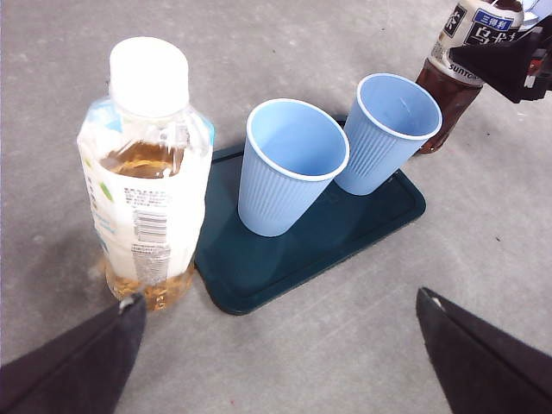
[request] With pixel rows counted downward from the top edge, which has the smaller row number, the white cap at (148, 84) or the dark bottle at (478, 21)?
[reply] The dark bottle
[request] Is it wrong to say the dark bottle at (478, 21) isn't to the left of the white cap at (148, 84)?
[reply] No
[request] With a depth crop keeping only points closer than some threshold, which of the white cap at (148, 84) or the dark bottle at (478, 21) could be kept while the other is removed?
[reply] The white cap
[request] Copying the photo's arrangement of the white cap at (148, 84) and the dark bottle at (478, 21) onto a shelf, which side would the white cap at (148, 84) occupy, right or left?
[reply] Left
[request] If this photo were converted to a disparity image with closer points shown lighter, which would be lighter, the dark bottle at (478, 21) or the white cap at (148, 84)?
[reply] The white cap
